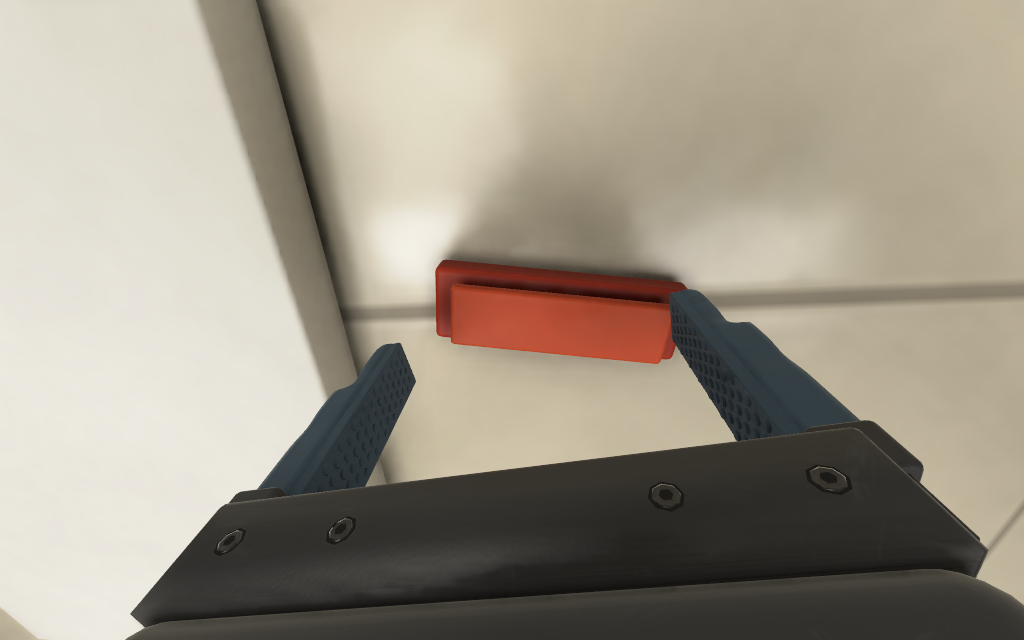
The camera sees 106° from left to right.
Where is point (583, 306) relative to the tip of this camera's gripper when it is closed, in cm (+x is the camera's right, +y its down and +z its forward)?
(2.3, -1.4, 1.7)

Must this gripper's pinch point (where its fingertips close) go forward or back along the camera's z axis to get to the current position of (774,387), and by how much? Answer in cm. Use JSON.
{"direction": "back", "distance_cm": 6.8}

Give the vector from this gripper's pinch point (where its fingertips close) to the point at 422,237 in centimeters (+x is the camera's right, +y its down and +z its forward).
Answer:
(-5.2, -4.8, 3.5)

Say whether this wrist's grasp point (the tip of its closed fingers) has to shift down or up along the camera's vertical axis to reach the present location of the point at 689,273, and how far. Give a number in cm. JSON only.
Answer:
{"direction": "up", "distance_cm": 3.1}

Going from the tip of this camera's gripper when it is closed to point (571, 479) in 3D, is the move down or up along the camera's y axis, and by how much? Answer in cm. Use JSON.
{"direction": "down", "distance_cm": 1.7}

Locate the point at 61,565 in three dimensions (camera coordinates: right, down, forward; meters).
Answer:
(-0.334, 0.182, 0.286)

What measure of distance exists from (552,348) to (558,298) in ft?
0.084

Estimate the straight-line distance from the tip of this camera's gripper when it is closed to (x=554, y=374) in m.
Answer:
0.072

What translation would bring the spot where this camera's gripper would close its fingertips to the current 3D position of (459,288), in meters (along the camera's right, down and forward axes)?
(-0.031, -0.022, 0.018)

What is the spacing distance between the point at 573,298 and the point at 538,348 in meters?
0.030

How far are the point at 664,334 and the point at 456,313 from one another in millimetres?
94

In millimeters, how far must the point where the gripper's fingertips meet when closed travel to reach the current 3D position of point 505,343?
31

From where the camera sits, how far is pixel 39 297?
0.176 metres

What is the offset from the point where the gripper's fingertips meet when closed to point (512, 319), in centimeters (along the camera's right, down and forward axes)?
(-0.8, -0.8, 2.2)

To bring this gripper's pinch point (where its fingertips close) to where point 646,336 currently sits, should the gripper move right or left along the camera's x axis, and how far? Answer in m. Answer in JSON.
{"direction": "right", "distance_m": 0.053}

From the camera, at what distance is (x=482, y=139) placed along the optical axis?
0.542 ft

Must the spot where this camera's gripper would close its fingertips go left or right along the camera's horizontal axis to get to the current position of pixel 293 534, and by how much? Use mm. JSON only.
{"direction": "left", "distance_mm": 44}

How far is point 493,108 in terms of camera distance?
0.523 feet

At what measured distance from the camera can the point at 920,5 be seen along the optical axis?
0.136 metres

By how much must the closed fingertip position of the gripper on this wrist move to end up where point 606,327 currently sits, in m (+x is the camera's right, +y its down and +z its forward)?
(0.034, -0.005, 0.021)
